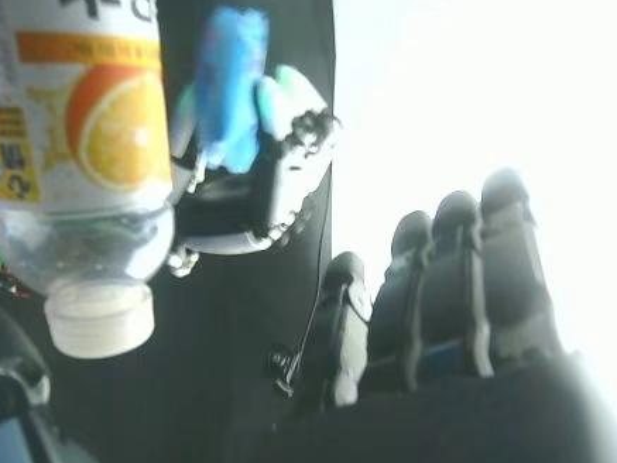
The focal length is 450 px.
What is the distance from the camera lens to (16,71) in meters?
0.116

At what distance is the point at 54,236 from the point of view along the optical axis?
0.436 feet

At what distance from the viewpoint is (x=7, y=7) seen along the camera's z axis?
11.1cm

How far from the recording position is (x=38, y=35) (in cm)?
11.4

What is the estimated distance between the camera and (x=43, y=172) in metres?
0.125

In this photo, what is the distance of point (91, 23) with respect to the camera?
11.8 centimetres

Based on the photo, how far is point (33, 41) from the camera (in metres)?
0.114

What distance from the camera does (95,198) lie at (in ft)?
0.431

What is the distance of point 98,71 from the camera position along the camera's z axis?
122 mm
